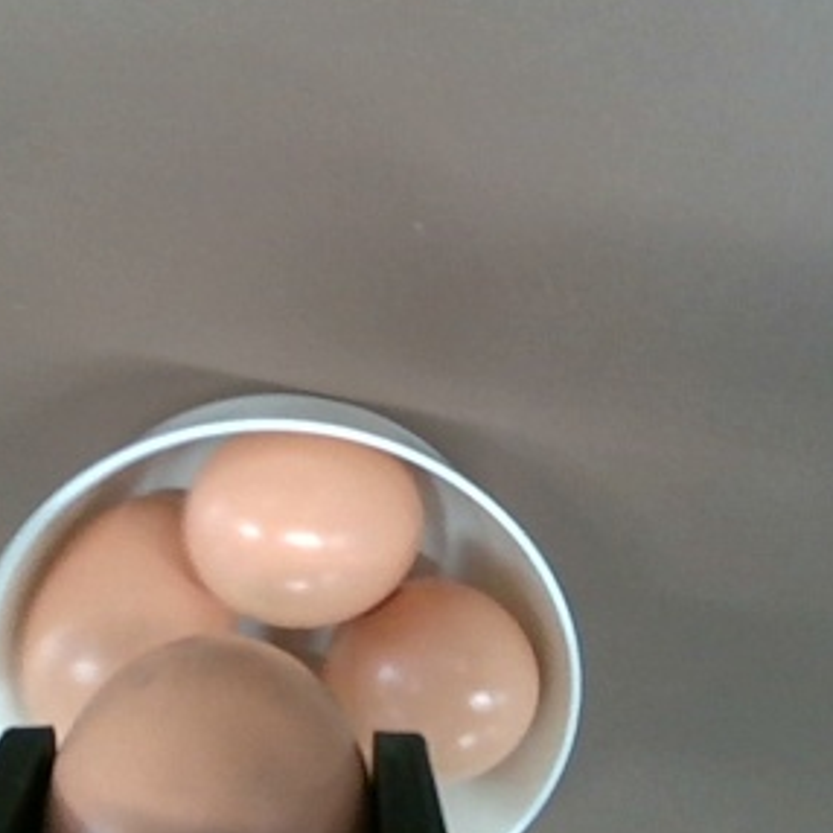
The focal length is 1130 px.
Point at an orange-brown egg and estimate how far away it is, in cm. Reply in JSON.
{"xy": [438, 662], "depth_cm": 21.9}
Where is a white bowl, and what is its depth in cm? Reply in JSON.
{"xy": [476, 540], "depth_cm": 23.1}
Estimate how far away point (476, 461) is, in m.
0.254
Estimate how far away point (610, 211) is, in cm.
23.4
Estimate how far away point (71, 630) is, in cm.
21.8
